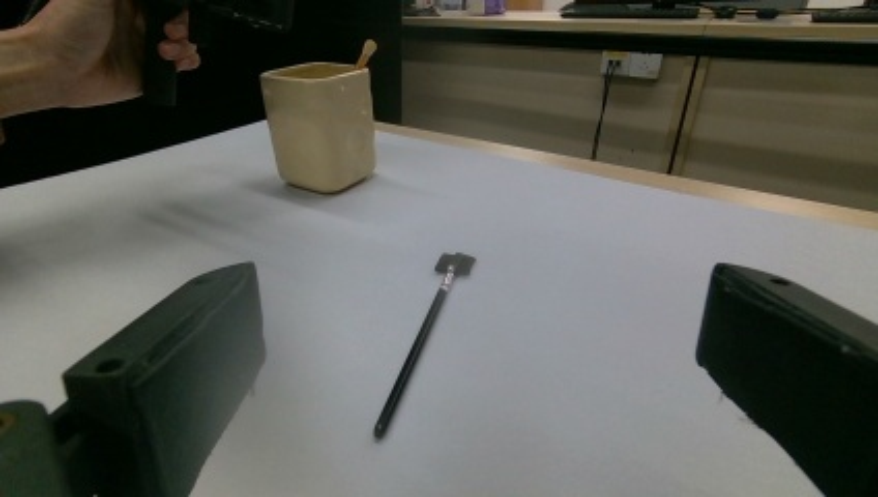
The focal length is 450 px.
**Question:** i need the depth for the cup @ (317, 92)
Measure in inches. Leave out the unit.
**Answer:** 15.3

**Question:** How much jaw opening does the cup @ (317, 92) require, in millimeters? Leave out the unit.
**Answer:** 99

